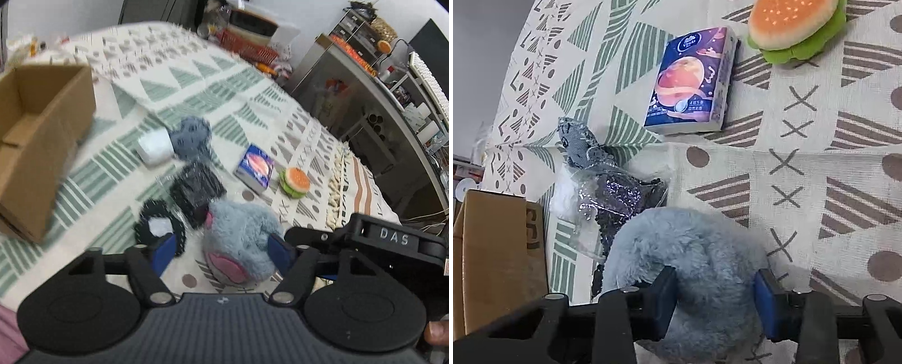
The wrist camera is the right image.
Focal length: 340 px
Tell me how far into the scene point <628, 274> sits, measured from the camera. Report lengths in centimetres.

14.3 cm.

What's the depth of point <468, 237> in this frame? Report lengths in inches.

11.9 in.

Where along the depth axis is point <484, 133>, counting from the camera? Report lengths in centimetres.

123.4 cm.

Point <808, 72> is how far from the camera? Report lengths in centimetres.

17.9 cm.

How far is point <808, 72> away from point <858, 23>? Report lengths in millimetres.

43 mm.

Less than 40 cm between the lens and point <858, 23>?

Yep.

